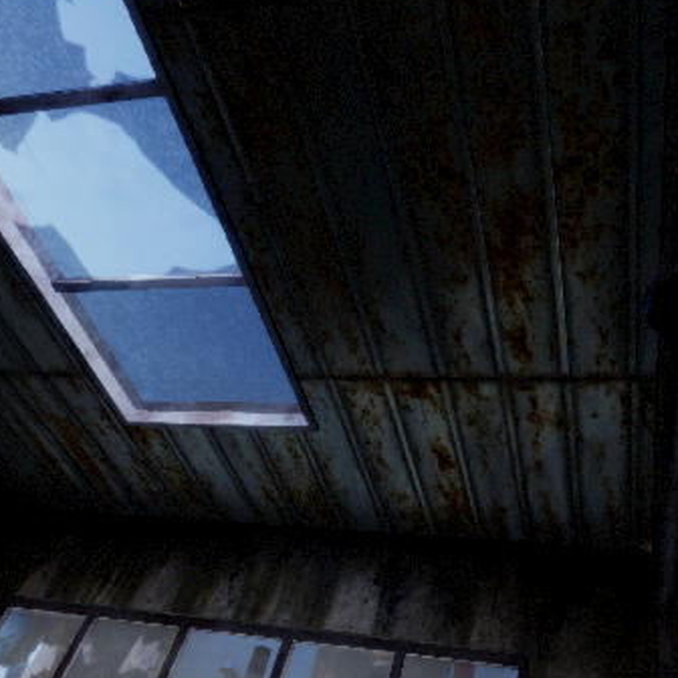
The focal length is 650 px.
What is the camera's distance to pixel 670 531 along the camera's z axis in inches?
157

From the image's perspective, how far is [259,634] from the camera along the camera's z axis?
20.8 ft

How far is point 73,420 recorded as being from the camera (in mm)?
6922

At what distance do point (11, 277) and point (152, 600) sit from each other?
3419 mm

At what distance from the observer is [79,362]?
625 centimetres

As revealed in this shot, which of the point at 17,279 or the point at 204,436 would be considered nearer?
the point at 17,279

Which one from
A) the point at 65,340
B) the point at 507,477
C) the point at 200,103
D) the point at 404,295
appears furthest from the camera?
the point at 65,340

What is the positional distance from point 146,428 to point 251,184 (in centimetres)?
318

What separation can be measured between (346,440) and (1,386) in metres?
3.45

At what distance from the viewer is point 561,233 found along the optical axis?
12.5 feet

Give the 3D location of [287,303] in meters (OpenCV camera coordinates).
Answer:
(-0.35, -0.26, 4.97)

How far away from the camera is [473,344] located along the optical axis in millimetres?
4627

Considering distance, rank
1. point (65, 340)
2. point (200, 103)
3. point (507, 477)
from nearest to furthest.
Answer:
1. point (200, 103)
2. point (507, 477)
3. point (65, 340)

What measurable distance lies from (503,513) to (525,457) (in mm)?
849

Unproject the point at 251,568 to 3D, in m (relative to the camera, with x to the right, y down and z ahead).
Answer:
(-0.82, 2.31, 6.82)

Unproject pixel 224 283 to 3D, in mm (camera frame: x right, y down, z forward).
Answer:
(-819, -423, 5135)

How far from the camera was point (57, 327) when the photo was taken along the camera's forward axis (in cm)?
602

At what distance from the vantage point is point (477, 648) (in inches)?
217

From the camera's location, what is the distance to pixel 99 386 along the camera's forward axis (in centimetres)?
633

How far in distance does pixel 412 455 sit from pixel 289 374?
1.29 metres

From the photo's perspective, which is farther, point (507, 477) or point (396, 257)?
point (507, 477)

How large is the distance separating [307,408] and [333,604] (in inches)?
79.1

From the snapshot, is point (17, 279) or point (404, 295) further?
point (17, 279)
